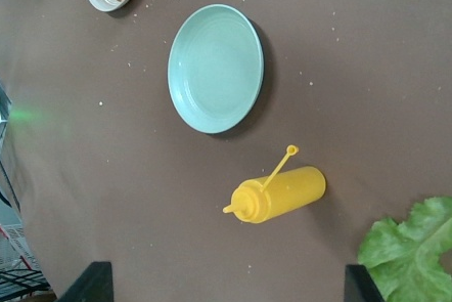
<question>For a person standing opposite the camera and facing it, which side of the yellow squeeze bottle located at (261, 199) is the leaf on from their point of view, left or right?</question>
<answer>Left</answer>
<question>To start with the rightmost of the two items in the image, which should the arm pick up, the yellow squeeze bottle located at (261, 199) or the leaf?</question>
<answer>The leaf</answer>
<question>If the screen darkens row by row starting at the top, which of the yellow squeeze bottle located at (261, 199) or the leaf goes dark first?</question>
<answer>The yellow squeeze bottle</answer>
